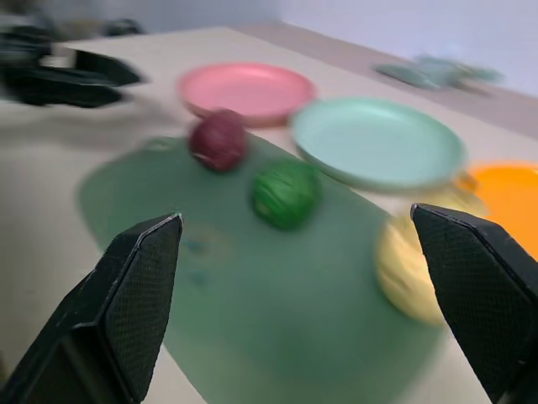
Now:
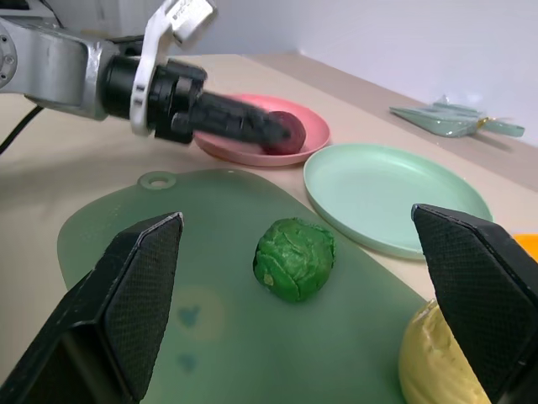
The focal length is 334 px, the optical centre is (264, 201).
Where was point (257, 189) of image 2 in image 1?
[251, 145]
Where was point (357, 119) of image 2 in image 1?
[343, 78]
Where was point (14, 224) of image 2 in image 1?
[36, 188]
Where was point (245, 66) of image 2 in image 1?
[233, 37]
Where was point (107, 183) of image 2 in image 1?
[113, 150]
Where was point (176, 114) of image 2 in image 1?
moved
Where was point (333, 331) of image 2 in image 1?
[324, 252]
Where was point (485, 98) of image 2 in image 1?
[467, 49]
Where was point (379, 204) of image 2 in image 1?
[364, 150]
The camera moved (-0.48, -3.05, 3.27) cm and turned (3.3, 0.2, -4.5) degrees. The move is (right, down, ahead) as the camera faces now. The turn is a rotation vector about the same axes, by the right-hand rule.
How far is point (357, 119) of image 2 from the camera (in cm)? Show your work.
Match in image 1: (343, 78)
Lens distortion: small
With the camera's turn undone = (343, 78) rotated by (-3.3, -0.2, 4.5) degrees = (349, 106)
Disparity in y = 106 - 119 = -13 px
Pixels from centre = 106 - 201 = -95 px
Depth = (focal length * move down - pixels from centre * move ahead) / disparity = (334 * (-3.05) - (-95) * 3.27) / (-13) = (-1018.7 - (-310.65)) / (-13) = -708.05 / (-13) = 54.5 cm
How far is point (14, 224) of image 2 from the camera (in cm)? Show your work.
Match in image 1: (36, 188)
Lens distortion: small
With the camera's turn undone = (36, 188) rotated by (-3.3, -0.2, 4.5) degrees = (36, 189)
Disparity in y = 189 - 224 = -35 px
Pixels from centre = 189 - 201 = -12 px
Depth = (focal length * move down - pixels from centre * move ahead) / disparity = (334 * (-3.05) - (-12) * 3.27) / (-35) = (-1018.7 - (-39.24)) / (-35) = -979.46 / (-35) = 28.0 cm
